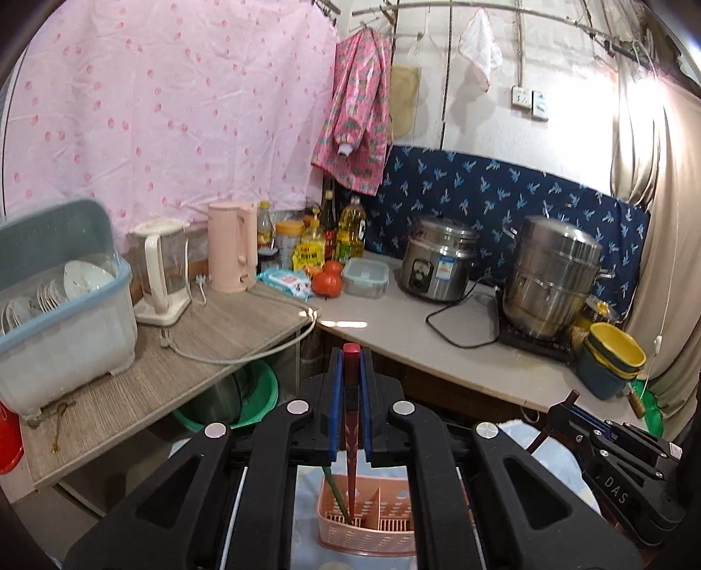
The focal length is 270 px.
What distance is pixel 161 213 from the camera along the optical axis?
0.574 metres

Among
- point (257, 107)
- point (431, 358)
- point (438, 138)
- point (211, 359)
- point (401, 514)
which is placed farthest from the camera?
point (438, 138)

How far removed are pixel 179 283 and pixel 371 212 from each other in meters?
0.896

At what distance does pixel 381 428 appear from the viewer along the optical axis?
0.228 feet

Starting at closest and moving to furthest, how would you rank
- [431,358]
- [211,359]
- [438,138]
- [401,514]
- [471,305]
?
[401,514] < [211,359] < [431,358] < [471,305] < [438,138]

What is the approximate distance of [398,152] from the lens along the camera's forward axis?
103.4 centimetres

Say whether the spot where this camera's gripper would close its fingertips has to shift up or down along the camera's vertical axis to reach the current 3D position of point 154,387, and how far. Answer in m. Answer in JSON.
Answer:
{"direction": "down", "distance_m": 0.149}

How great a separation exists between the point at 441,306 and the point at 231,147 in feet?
2.795

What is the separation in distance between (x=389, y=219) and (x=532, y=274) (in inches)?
28.12

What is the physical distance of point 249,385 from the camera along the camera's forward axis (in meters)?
0.723

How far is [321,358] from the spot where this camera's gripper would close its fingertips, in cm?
83.2

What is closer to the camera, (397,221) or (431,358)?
(431,358)

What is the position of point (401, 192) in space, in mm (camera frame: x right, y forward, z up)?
(215, 1101, 398)

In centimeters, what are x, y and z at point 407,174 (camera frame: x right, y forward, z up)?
(23.6, 105.2, 46.5)

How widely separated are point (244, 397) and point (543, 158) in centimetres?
143.3

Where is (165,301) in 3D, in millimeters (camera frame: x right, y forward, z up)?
(-428, 516, -37)

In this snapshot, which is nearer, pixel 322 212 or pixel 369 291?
pixel 369 291

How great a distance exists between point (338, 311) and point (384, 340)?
16.6cm

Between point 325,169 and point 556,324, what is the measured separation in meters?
0.947

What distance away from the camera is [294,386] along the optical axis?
83.3 cm

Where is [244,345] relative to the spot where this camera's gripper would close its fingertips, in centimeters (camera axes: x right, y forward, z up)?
(-22.3, 39.7, -9.2)

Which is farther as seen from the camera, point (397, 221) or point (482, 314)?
point (397, 221)

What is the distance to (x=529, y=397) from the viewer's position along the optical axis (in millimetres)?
490

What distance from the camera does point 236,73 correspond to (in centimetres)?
57.8

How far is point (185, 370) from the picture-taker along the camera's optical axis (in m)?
0.423

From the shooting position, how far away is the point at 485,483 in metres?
0.043

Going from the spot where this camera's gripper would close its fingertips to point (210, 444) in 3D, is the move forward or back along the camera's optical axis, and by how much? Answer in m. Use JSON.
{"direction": "back", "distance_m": 0.078}
